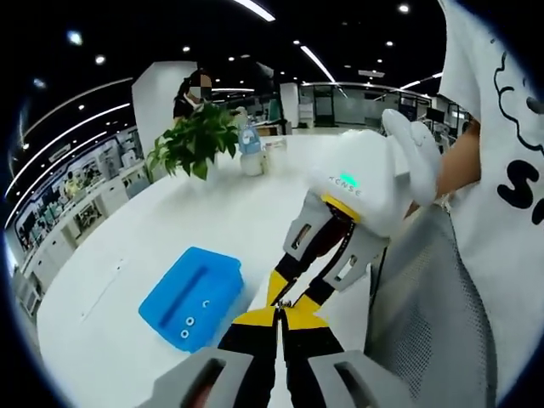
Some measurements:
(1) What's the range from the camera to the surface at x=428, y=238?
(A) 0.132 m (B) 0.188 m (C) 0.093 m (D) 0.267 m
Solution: B
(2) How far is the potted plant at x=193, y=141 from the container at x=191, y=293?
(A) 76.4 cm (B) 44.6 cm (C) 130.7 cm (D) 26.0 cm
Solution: B
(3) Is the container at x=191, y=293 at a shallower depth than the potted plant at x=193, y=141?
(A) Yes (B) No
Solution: A
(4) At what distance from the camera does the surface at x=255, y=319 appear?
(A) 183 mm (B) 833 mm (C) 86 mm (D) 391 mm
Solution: C
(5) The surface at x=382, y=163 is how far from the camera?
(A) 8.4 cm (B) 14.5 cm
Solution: A
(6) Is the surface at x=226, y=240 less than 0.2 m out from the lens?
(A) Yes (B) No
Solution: B
